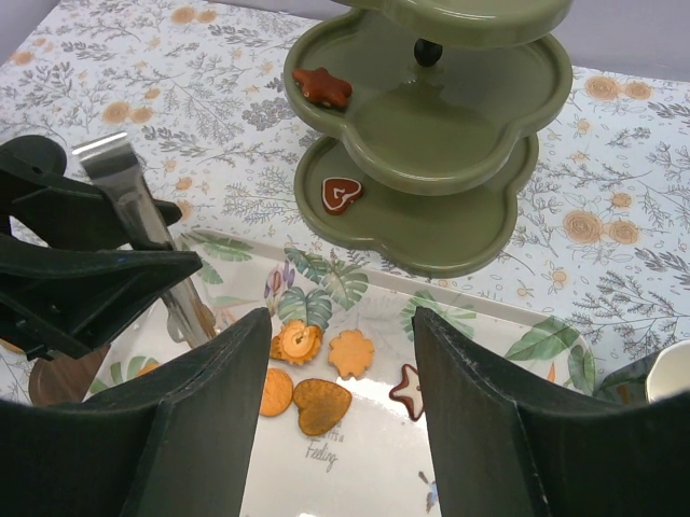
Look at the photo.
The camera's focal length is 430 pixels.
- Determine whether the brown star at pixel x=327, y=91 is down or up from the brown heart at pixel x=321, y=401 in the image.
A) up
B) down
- A)
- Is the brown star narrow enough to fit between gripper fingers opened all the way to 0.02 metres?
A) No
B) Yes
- A)
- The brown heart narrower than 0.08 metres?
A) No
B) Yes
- B)
